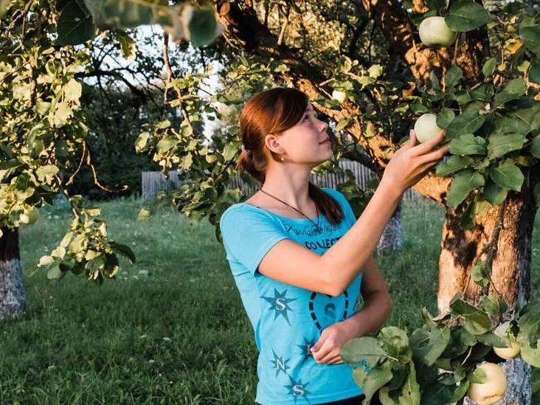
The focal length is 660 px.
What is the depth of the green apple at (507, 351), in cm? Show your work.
Opposite edges: (493, 350), (520, 350)
Actual size ≈ 5.3 cm
Size in pixels = 520 - 493 = 27 px
Depth = focal length · actual size / size in pixels = 660 · 5.3 / 27 = 129.6 cm
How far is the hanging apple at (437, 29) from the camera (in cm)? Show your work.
Opposite edges: (418, 33), (455, 33)
Actual size ≈ 8.3 cm
Size in pixels = 455 - 418 = 37 px
Depth = focal length · actual size / size in pixels = 660 · 8.3 / 37 = 148.1 cm
